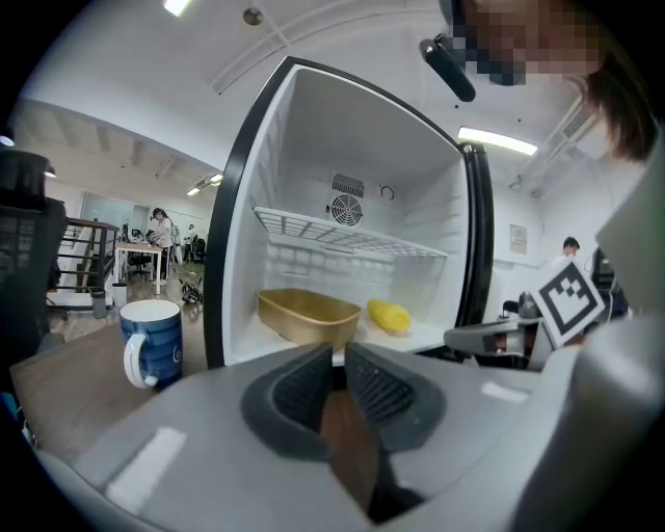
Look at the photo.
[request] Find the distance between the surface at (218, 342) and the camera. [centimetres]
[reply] ~13.2 centimetres.
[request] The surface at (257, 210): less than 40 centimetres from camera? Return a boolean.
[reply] True
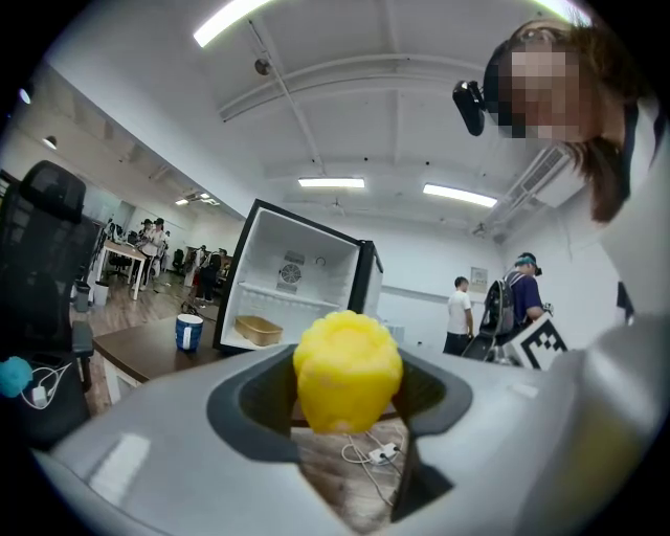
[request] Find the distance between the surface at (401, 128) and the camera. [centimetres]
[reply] ~177.9 centimetres.
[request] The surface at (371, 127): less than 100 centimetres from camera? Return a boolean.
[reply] False
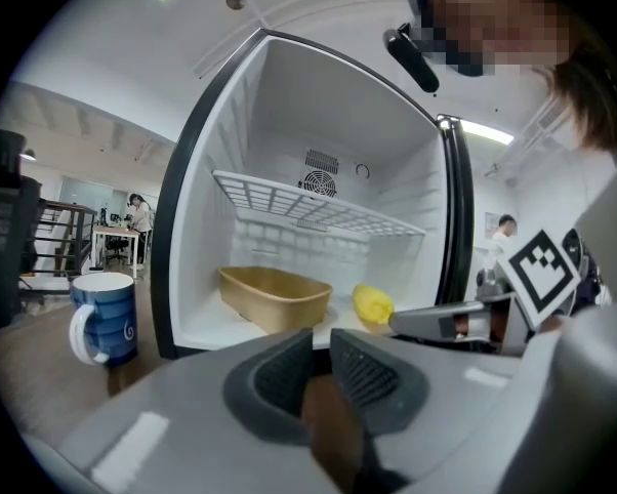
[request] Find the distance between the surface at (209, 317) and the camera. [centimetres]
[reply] ~15.5 centimetres.
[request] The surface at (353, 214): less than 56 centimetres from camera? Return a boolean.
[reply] True
